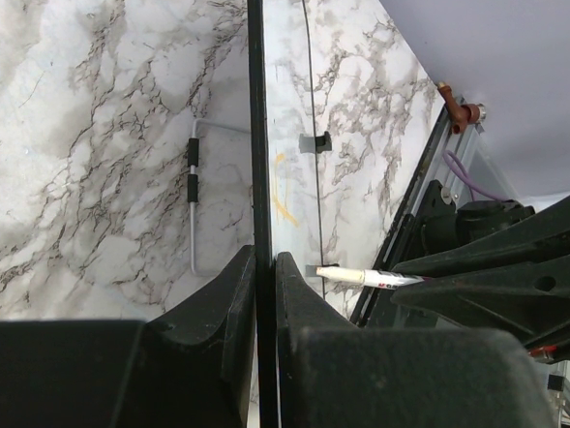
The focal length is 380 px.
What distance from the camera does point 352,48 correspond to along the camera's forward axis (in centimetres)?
54.9

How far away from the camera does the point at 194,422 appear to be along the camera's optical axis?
0.062 m

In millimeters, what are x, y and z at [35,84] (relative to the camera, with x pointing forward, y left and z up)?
(294, 198, 102)

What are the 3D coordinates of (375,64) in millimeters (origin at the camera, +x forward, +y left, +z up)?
(578, -139, 229)

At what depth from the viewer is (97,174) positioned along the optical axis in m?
0.312

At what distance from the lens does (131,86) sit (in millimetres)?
340

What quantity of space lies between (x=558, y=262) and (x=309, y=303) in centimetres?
16.4

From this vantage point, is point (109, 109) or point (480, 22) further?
point (480, 22)

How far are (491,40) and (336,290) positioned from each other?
486 millimetres

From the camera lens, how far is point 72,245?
0.961ft

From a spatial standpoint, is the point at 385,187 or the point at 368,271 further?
the point at 385,187

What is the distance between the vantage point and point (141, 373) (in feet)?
0.134

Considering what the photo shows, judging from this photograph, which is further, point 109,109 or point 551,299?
point 109,109

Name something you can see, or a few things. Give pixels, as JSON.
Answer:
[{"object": "whiteboard", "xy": [283, 120]}]

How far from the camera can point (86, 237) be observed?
0.300m

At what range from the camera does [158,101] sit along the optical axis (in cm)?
35.5

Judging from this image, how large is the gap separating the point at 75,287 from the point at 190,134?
0.171 m

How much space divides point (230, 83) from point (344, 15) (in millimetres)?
249
